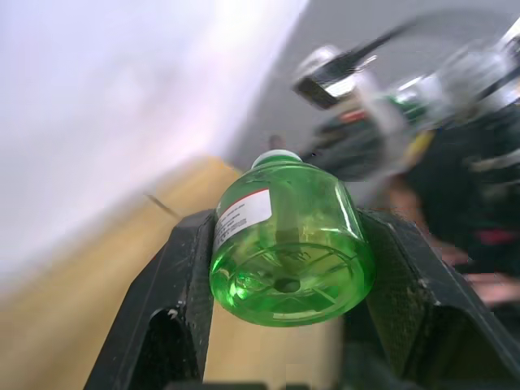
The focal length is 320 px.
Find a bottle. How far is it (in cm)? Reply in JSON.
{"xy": [286, 248], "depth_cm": 7.0}
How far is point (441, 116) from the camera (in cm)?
26.6
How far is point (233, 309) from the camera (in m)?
0.08
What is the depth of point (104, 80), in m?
0.23
